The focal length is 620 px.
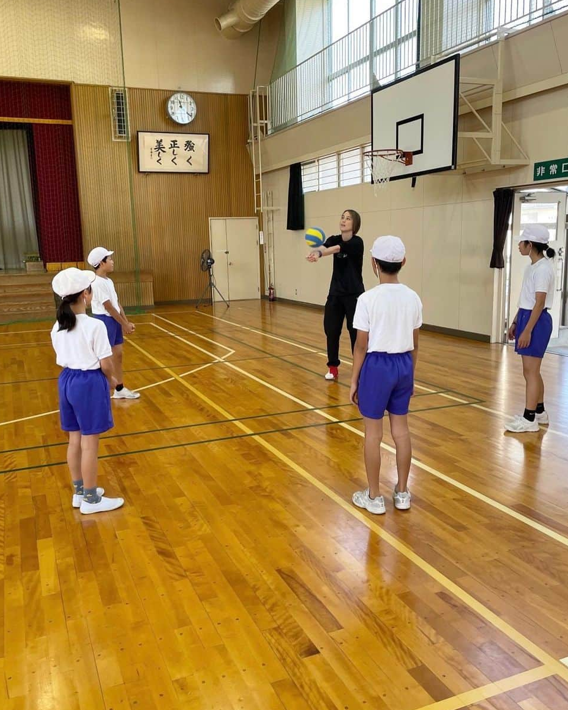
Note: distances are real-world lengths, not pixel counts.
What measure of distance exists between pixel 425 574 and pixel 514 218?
22.0 ft

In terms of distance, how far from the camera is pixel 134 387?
262 inches

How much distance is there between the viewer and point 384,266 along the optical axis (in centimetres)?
320

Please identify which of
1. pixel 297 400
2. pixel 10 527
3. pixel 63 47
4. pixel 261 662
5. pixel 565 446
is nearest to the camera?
pixel 261 662

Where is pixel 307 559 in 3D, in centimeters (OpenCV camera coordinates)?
(12, 100, 305)

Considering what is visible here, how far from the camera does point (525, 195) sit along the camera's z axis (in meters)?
8.49

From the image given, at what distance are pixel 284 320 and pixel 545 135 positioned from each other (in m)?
5.65

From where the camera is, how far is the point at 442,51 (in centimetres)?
926

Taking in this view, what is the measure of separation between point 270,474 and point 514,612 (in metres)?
1.89

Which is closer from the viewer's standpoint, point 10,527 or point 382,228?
point 10,527

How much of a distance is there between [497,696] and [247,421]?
3.43 metres

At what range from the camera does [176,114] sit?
48.7ft

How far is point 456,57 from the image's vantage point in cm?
757

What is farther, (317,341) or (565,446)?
(317,341)

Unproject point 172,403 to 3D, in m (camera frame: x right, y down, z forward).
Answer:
(-1.08, 0.47, 5.99)

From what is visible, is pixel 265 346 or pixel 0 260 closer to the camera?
pixel 265 346

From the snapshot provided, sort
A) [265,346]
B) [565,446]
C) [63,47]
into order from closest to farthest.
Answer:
[565,446] < [265,346] < [63,47]

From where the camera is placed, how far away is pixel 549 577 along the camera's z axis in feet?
9.35

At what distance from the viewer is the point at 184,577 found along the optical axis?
2919 mm

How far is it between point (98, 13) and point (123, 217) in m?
4.38

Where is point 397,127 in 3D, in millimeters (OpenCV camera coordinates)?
(1644, -3318, 9064)

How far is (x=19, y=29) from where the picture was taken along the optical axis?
43.4ft

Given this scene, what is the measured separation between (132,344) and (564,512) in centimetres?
726
